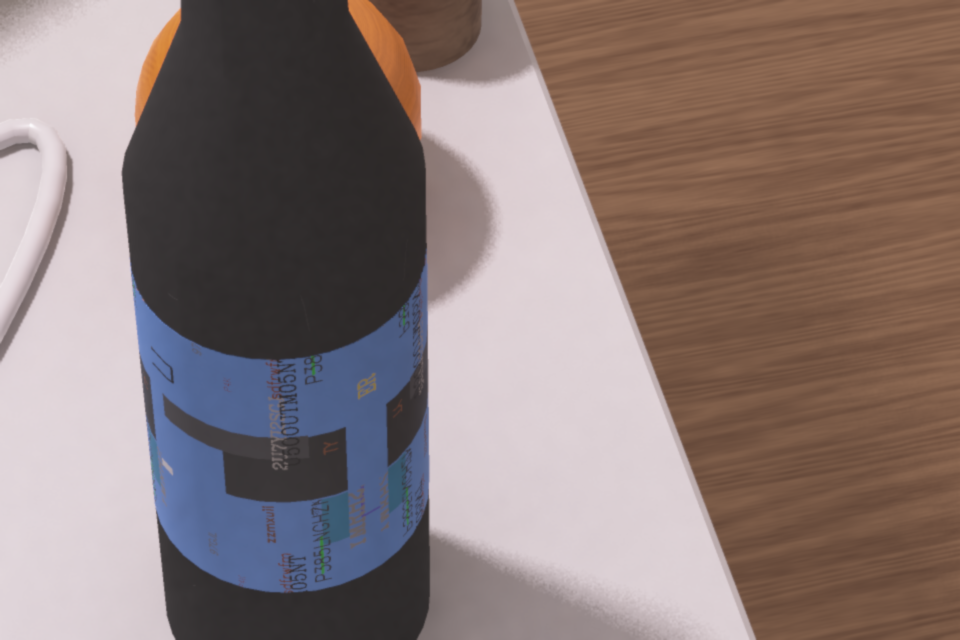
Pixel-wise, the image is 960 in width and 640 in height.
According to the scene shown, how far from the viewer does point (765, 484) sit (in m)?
2.004

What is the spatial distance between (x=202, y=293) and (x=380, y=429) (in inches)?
2.28

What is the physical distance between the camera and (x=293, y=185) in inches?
26.13

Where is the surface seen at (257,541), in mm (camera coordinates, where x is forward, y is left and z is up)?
(734, 47, -46)

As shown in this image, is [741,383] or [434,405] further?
[741,383]

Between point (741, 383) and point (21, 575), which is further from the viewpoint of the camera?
point (741, 383)

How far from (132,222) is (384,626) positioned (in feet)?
0.419

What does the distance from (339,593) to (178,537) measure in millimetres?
36

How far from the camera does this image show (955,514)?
6.527ft

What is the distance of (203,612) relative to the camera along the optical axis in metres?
0.762

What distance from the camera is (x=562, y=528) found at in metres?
0.809

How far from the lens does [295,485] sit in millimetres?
719

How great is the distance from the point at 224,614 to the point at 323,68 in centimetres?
15.2

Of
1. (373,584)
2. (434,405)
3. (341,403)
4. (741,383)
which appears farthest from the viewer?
(741,383)

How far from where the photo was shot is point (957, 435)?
202.8 centimetres

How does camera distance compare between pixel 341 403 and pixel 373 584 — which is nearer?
pixel 341 403

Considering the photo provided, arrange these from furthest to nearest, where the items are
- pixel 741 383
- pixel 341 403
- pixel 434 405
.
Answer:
pixel 741 383, pixel 434 405, pixel 341 403

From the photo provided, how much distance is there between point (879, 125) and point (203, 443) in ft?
4.986

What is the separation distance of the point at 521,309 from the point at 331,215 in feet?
0.621

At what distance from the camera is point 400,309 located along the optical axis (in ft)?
2.293

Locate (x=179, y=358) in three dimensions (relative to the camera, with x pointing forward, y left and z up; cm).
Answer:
(70.0, 6.0, -0.8)

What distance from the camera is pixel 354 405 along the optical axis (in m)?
0.707

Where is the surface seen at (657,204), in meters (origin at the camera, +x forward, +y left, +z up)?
(2.151, -0.109, 0.071)
